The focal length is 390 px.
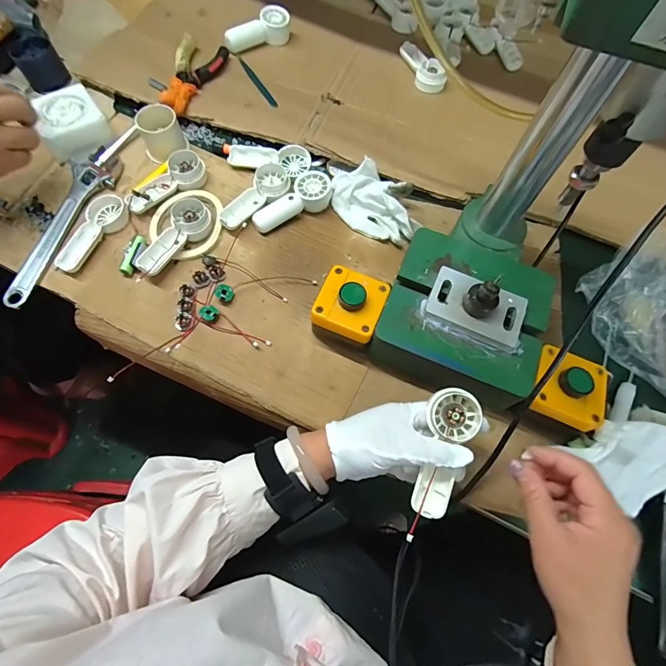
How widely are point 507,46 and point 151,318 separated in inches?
28.73

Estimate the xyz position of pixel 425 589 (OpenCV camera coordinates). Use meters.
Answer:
(0.105, 0.291, 0.444)

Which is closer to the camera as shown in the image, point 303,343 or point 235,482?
point 235,482

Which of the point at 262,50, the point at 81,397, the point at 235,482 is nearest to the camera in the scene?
the point at 235,482

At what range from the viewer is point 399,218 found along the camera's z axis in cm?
49.8

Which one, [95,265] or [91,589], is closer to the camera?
[91,589]

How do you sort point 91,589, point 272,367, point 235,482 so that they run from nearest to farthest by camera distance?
point 91,589
point 235,482
point 272,367

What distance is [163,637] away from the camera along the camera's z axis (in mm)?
227

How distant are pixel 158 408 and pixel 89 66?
86.5 cm

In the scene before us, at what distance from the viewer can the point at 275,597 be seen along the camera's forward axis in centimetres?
32.6

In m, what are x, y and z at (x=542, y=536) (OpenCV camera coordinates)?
(0.155, 0.150, 0.289)

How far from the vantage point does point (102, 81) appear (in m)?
0.562

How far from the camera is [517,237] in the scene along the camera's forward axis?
0.451 m

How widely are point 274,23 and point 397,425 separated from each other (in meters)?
0.652

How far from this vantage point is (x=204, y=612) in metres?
0.254

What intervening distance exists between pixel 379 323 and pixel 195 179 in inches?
12.48

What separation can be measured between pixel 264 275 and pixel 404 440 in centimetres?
25.8

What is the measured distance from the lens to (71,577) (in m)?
0.283

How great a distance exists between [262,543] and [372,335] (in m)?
0.235

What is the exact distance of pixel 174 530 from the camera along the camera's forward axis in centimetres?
31.6

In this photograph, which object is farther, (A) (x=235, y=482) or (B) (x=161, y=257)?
(B) (x=161, y=257)

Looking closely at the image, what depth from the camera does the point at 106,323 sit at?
0.450 meters

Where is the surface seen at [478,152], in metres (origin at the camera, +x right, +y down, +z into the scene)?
(0.203, -0.254, 0.548)
